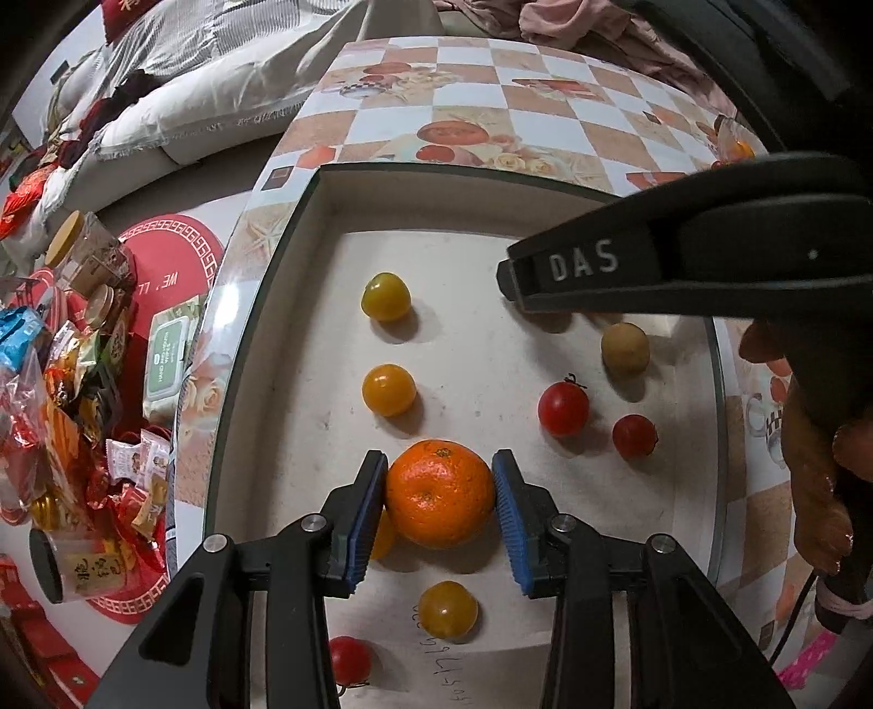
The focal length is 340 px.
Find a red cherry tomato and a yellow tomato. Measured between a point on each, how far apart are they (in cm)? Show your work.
Red cherry tomato: pixel (562, 409), depth ~ 12.4 cm
Yellow tomato: pixel (389, 387), depth ~ 12.7 cm
Gap across the image ~ 6.7 cm
Depth gap = 12.7 - 12.4 = 0.3 cm
Distance = sqrt(gap across the image**2 + depth gap**2) = sqrt(6.7**2 + 0.3**2) = 6.7 cm
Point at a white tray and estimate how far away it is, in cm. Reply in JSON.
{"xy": [298, 429], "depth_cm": 13.9}
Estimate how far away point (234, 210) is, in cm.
88.8
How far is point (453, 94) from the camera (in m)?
0.230
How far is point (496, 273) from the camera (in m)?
0.164
